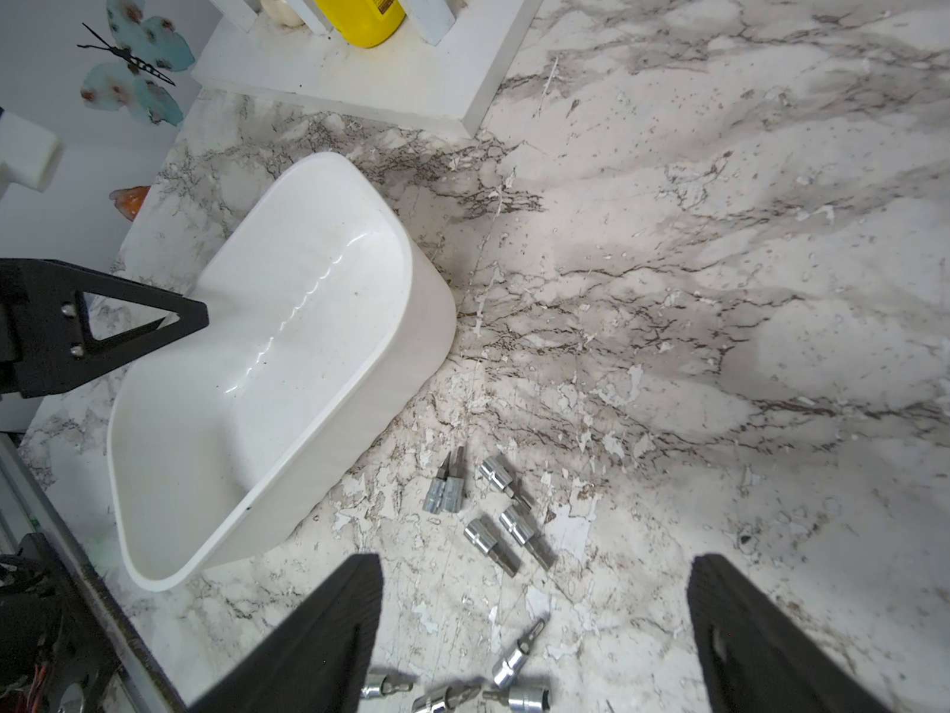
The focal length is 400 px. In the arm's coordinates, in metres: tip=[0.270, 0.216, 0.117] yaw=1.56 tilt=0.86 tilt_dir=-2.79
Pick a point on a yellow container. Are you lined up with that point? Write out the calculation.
Yellow container: at (373, 25)
Where the gripper would land, going straight down: (613, 539)
Error right in the image: about -0.161 m
Error up in the image: about 0.351 m
Image right, in the arm's axes = (cos(yaw), sin(yaw)) = (cos(1.56), sin(1.56)) = (0.011, 1.000)
Image up, in the arm's axes = (-sin(yaw), cos(yaw)) = (-1.000, 0.011)
Move = error right * image right + error up * image up = -0.161 * (0.011, 1.000) + 0.351 * (-1.000, 0.011) = (-0.353, -0.157) m
New position = tip + move = (0.270, 0.216) + (-0.353, -0.157) = (-0.083, 0.059) m
Distance to move = sqrt((-0.353)^2 + (-0.157)^2) = 0.386 m
Lined up (within 0.02 m)? 0.386 >= 0.02, so no
